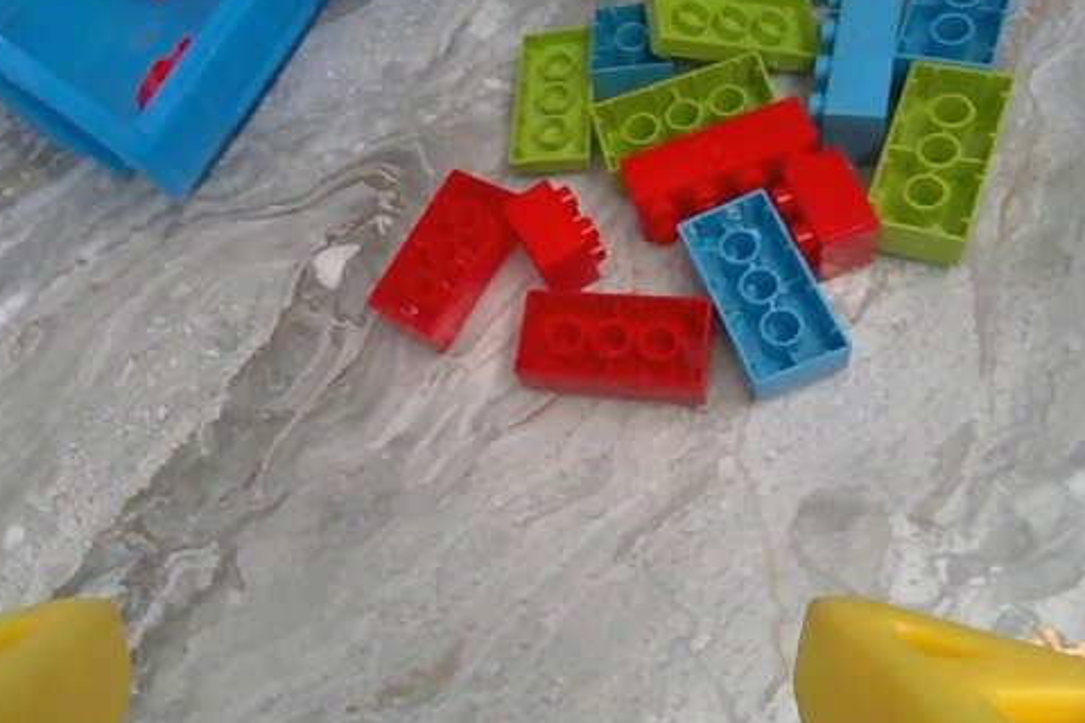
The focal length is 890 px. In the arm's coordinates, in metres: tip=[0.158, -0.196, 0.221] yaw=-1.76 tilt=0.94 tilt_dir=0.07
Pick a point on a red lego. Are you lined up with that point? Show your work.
Red lego: pixel (588, 342)
Going straight down, the gripper lands at: (688, 712)
Offset right in the picture: about -0.018 m
Offset up in the picture: about 0.117 m
Picture right, in the arm's axes = (cos(yaw), sin(yaw)) = (cos(-1.76), sin(-1.76)) = (-0.188, -0.982)
Picture up, in the arm's axes = (-sin(yaw), cos(yaw)) = (0.982, -0.188)
Move = offset right * picture right + offset up * picture up = -0.018 * (-0.188, -0.982) + 0.117 * (0.982, -0.188) = (0.118, -0.004) m
Goal = tip + move = (0.158, -0.196) + (0.118, -0.004) = (0.276, -0.200) m
Distance to move = sqrt(0.118^2 + (-0.004)^2) = 0.118 m
Lined up (within 0.02 m)? 0.118 >= 0.02, so no
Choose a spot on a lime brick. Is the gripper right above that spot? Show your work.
Lime brick: pixel (941, 150)
Going straight down, the gripper lands at: (688, 712)
Offset right in the picture: about 0.104 m
Offset up in the picture: about 0.170 m
Picture right, in the arm's axes = (cos(yaw), sin(yaw)) = (cos(-1.76), sin(-1.76)) = (-0.188, -0.982)
Picture up, in the arm's axes = (-sin(yaw), cos(yaw)) = (0.982, -0.188)
Move = offset right * picture right + offset up * picture up = 0.104 * (-0.188, -0.982) + 0.170 * (0.982, -0.188) = (0.147, -0.134) m
Goal = tip + move = (0.158, -0.196) + (0.147, -0.134) = (0.305, -0.330) m
Distance to move = sqrt(0.147^2 + (-0.134)^2) = 0.199 m
Lined up (within 0.02 m)? 0.199 >= 0.02, so no
